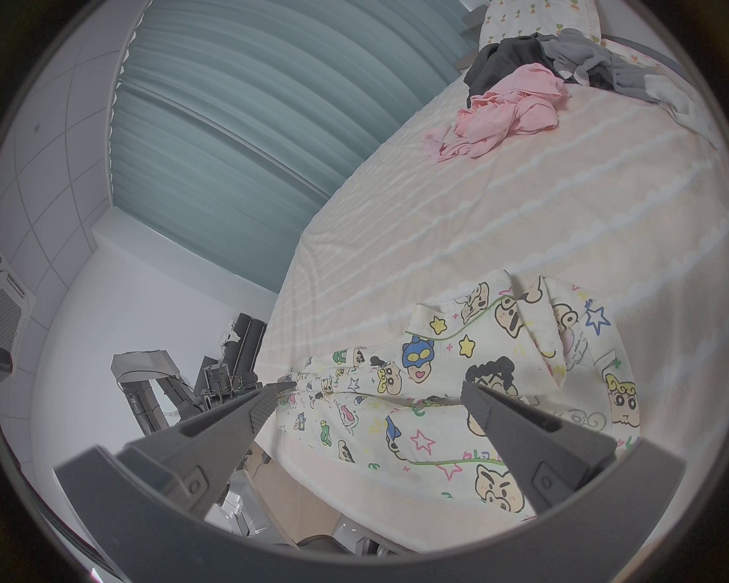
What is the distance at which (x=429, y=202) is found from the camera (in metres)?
0.374

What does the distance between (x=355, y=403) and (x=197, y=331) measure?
253.2 centimetres

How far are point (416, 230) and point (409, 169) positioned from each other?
0.296m

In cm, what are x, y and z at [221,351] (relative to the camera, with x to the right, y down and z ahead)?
(-170.4, 70.5, 197.6)

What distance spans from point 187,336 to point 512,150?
2840 millimetres

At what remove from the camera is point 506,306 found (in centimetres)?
14.9

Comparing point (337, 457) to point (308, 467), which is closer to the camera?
point (337, 457)

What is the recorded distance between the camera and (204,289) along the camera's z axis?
1965 millimetres

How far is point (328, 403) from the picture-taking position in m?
0.312

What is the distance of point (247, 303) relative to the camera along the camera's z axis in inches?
90.03

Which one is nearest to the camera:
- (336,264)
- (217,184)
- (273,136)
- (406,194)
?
(406,194)

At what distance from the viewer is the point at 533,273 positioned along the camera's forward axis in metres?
0.170

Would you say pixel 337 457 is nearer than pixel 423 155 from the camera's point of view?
Yes

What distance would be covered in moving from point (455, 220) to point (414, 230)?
9.5cm

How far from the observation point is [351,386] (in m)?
0.284

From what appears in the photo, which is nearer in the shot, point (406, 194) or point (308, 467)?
point (308, 467)

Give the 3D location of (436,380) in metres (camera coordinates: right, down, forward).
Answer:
(0.075, 0.092, 0.187)

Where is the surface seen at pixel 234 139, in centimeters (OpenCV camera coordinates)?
(-97.4, -114.4, 107.5)

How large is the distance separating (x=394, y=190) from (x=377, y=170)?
33.0 centimetres

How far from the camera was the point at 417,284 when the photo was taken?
0.304m

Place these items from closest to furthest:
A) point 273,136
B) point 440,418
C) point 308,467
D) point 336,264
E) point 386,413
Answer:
point 440,418 → point 386,413 → point 308,467 → point 336,264 → point 273,136

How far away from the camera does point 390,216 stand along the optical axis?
1.591 ft

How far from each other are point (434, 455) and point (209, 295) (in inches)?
104.83
